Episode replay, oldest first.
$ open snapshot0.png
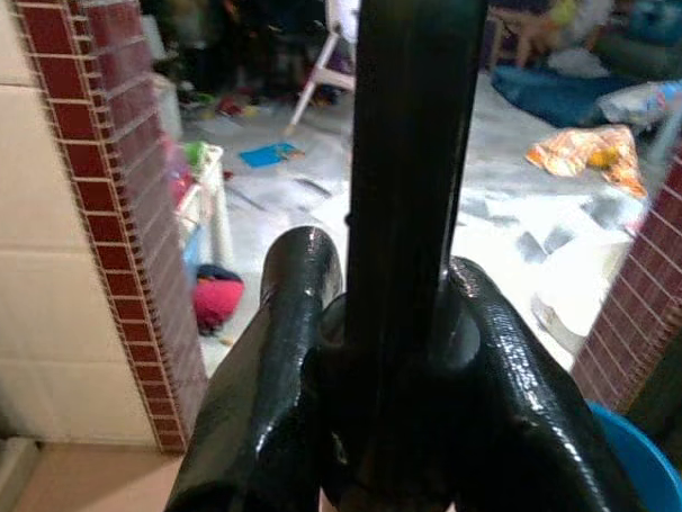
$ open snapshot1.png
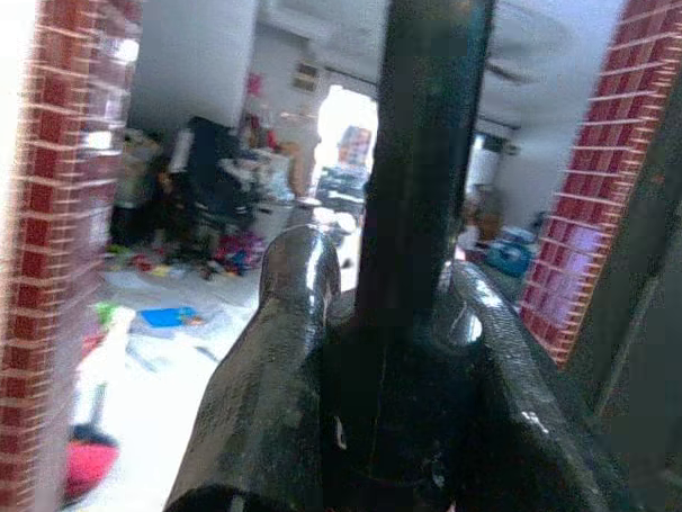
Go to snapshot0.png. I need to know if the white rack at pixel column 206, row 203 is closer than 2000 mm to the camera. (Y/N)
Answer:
Y.
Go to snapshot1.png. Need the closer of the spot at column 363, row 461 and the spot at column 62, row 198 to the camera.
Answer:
Looks like the spot at column 363, row 461.
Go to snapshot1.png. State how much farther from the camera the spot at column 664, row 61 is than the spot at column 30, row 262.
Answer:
Close to 121 mm.
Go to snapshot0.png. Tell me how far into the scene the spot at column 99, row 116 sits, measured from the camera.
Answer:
Close to 525 mm.
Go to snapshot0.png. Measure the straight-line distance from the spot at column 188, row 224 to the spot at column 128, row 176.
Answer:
It's about 408 mm.
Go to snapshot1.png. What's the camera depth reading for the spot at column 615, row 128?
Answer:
About 799 mm.
